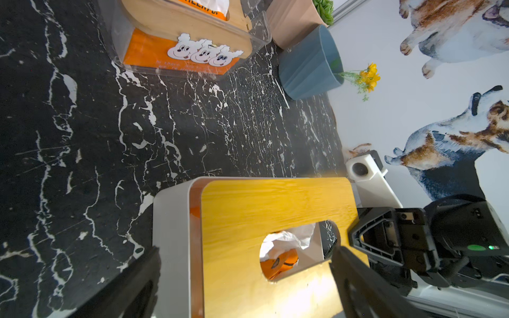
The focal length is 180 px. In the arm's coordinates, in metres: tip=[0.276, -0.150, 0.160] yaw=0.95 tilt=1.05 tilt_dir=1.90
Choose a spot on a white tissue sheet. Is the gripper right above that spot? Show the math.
White tissue sheet: pixel (289, 239)
Where the gripper would land: (206, 247)
Offset right in the picture ≈ 0.094 m
Offset up in the picture ≈ -0.003 m
Picture right, in the arm's axes = (cos(yaw), sin(yaw)) = (cos(0.95), sin(0.95)) = (0.582, 0.813)
Picture up, in the arm's axes = (-sin(yaw), cos(yaw)) = (-0.813, 0.582)
Move = offset right × picture right + offset up × picture up = 0.094 × (0.582, 0.813) + (-0.003) × (-0.813, 0.582) = (0.057, 0.075) m
Target = tip + move = (0.276, -0.150) + (0.057, 0.075) = (0.333, -0.075) m
Distance to move = √(0.057² + 0.075²) = 0.094 m
Lined up (within 0.02 m)? 0.094 ≥ 0.02, so no
